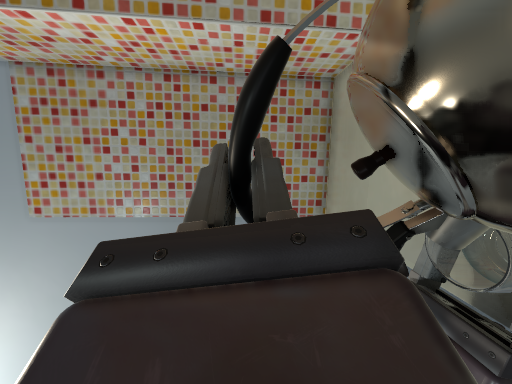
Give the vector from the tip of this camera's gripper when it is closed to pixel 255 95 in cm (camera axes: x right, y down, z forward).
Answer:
(0.9, -1.6, -6.4)

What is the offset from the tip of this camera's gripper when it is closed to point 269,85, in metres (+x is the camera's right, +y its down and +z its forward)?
(0.015, -0.019, -0.065)

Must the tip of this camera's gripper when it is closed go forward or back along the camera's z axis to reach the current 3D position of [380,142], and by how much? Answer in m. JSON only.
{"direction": "back", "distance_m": 0.048}

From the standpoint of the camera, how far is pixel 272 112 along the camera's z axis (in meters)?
0.60

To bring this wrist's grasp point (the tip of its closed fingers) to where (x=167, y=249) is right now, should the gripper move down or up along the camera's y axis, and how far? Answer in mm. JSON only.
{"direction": "down", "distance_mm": 44}

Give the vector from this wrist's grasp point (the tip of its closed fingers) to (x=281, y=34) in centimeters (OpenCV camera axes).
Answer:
(6.0, -28.7, 25.6)

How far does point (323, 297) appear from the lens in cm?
4.8

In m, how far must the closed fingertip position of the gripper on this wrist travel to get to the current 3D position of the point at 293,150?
0.50

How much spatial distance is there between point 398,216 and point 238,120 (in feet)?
0.44

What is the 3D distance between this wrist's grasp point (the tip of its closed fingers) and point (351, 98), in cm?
7.7

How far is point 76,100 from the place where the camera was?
560mm

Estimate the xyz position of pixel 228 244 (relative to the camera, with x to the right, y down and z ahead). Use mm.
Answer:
(-9, 16, 64)

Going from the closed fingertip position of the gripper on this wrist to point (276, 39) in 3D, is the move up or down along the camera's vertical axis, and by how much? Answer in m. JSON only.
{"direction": "up", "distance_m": 0.035}

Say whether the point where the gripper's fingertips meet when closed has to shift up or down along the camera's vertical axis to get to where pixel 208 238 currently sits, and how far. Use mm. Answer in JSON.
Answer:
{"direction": "down", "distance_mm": 40}

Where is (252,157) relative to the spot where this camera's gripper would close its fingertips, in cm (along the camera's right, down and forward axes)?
(-0.1, -7.8, 46.5)

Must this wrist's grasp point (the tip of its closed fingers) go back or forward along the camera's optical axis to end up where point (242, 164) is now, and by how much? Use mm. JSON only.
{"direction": "back", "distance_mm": 43}

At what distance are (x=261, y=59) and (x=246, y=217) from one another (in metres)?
0.09

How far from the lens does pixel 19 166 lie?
0.58 meters

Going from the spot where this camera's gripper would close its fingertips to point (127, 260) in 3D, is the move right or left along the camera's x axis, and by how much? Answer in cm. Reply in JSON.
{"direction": "left", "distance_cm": 3.1}
